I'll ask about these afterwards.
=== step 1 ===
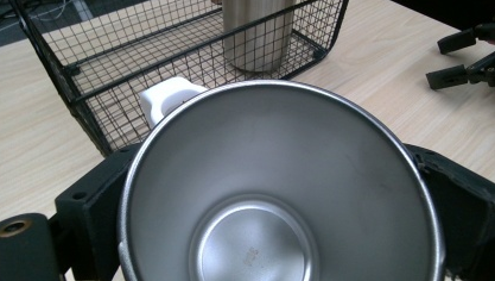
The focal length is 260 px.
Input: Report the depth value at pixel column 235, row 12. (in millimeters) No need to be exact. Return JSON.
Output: {"answer_mm": 288}
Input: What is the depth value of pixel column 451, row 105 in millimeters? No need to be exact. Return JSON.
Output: {"answer_mm": 325}
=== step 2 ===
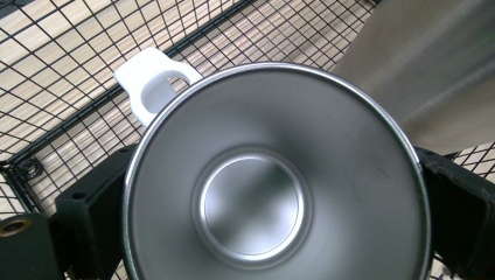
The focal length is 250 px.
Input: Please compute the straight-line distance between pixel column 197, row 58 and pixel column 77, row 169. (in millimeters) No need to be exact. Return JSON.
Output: {"answer_mm": 123}
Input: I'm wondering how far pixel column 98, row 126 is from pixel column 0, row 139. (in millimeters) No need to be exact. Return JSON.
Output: {"answer_mm": 70}
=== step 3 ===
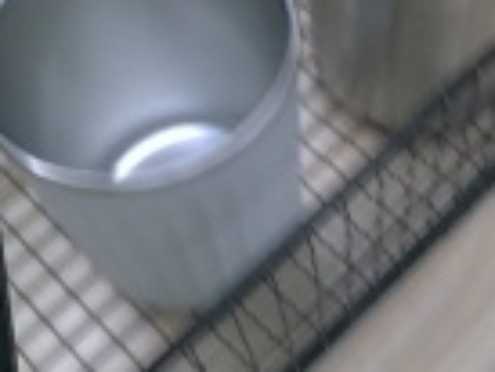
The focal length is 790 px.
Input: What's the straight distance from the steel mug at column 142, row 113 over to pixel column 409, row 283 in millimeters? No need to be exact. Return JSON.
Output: {"answer_mm": 120}
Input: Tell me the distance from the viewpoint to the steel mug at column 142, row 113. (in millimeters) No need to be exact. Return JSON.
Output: {"answer_mm": 307}
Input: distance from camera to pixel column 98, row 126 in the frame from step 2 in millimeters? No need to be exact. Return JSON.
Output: {"answer_mm": 190}
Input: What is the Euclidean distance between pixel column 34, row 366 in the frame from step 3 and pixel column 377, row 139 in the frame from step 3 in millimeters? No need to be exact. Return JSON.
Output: {"answer_mm": 155}
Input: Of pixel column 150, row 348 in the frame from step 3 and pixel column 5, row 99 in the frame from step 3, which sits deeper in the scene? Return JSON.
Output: {"answer": "pixel column 150, row 348 in the frame from step 3"}
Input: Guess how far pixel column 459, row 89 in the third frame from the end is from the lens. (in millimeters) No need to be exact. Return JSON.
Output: {"answer_mm": 345}
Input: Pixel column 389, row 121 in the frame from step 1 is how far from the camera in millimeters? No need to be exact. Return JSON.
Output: {"answer_mm": 309}
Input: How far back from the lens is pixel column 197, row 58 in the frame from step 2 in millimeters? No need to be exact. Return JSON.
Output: {"answer_mm": 208}
